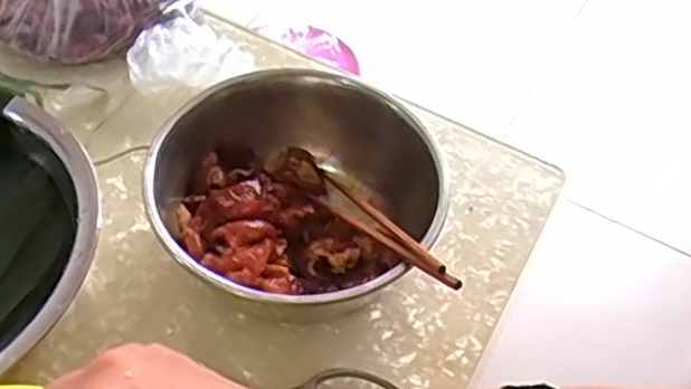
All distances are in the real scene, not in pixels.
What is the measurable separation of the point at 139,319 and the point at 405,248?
0.780 feet

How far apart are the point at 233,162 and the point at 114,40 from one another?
0.743ft

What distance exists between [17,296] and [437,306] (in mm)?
353

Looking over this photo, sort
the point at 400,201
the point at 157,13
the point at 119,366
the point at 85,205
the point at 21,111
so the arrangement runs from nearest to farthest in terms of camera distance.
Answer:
the point at 119,366 → the point at 85,205 → the point at 21,111 → the point at 400,201 → the point at 157,13

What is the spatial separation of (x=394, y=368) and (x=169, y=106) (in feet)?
1.274

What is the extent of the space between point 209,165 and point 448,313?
0.852 feet

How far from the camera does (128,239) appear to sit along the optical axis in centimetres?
65.4

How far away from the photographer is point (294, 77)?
2.200 ft

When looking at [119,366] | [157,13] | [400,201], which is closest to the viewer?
[119,366]

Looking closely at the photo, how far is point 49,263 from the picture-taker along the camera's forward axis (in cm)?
58.8

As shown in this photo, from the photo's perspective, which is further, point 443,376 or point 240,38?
point 240,38

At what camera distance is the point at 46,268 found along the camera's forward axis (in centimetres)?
58.4

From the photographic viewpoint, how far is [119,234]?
66.0 cm

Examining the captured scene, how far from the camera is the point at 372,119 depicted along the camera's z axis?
0.669 m

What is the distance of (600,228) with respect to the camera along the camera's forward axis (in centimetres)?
131.5

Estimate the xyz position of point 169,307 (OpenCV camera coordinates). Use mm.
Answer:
(-153, 99, 617)

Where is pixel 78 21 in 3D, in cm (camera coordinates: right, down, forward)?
(-28.9, -18.7, 77.0)

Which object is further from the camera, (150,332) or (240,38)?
(240,38)

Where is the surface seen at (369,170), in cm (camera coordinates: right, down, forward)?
(2.4, -2.4, 70.8)

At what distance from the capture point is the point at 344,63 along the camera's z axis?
44.43 inches

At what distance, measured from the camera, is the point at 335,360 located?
596mm

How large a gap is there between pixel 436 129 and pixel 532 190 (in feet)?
0.408

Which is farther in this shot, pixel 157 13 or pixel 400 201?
pixel 157 13
